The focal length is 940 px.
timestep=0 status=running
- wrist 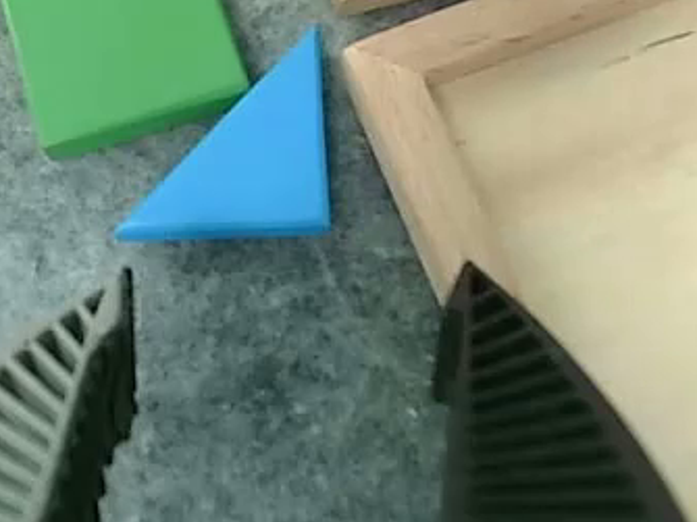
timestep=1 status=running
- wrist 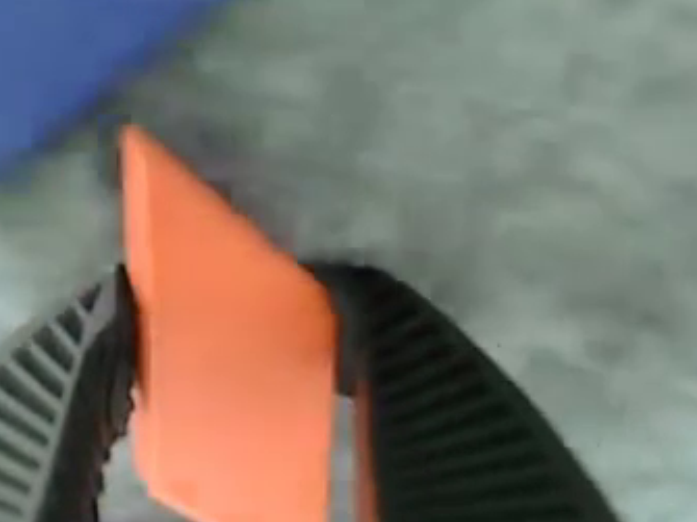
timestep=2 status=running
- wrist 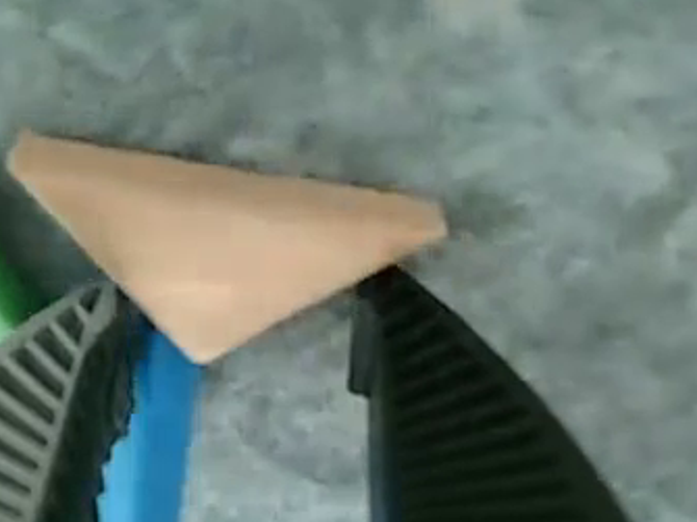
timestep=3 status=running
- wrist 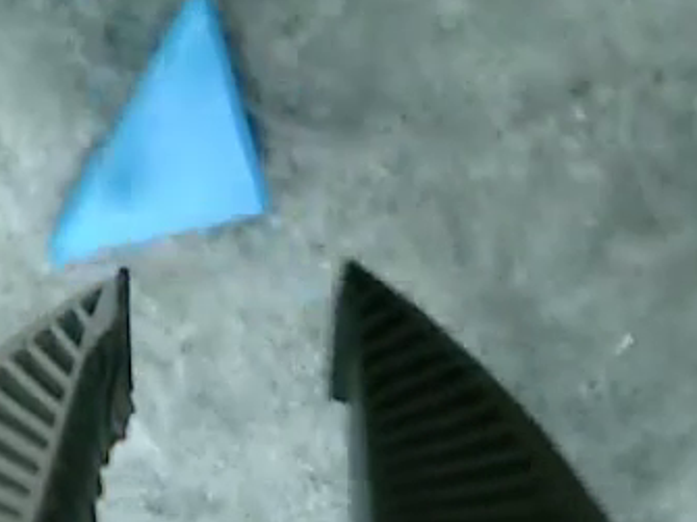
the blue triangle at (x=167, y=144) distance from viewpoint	12.4cm
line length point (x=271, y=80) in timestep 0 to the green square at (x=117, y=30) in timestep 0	2.4cm
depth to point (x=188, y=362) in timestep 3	15.5cm
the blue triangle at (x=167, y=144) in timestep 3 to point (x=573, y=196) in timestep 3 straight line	6.6cm
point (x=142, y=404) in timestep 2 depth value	11.6cm
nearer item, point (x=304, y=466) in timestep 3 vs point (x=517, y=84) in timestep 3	point (x=517, y=84) in timestep 3
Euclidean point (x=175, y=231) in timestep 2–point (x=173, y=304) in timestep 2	1.0cm
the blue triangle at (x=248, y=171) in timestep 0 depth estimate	13.0cm
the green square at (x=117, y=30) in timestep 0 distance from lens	13.5cm
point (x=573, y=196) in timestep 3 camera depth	15.5cm
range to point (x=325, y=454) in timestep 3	17.5cm
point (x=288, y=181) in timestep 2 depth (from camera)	10.6cm
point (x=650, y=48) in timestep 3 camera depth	14.2cm
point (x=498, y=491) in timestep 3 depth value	9.1cm
